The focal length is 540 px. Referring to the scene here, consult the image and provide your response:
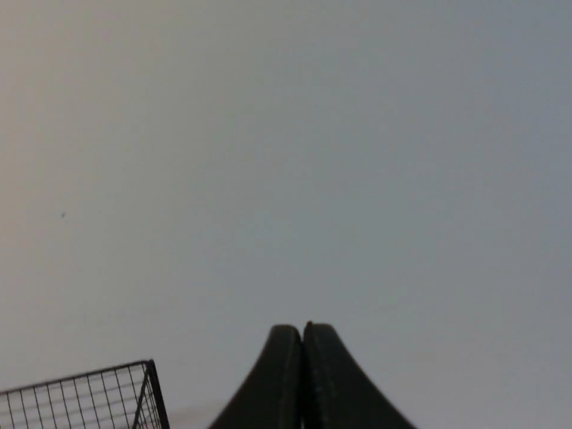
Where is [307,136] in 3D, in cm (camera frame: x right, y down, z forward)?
(2.3, -8.4, 58.3)

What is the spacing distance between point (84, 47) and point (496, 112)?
44.7cm

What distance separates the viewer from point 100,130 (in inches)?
22.49

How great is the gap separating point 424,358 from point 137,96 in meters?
0.420

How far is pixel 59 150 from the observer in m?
0.569

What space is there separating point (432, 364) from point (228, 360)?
0.741ft

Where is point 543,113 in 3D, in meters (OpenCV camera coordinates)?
(0.283, -0.111, 0.601)

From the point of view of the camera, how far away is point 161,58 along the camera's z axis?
57.6 cm

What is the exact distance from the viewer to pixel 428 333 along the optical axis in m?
0.597

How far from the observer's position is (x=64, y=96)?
1.867ft

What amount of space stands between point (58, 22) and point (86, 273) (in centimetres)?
26.5

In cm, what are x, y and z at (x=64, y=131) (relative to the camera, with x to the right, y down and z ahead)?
(-23.2, -8.6, 56.9)

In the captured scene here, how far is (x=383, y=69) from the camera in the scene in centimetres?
59.1

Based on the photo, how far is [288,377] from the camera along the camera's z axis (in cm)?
9.0

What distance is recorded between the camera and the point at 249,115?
58.0cm

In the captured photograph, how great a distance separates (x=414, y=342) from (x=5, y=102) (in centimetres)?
50.6

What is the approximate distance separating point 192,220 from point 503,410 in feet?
1.337

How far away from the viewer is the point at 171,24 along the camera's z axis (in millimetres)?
578
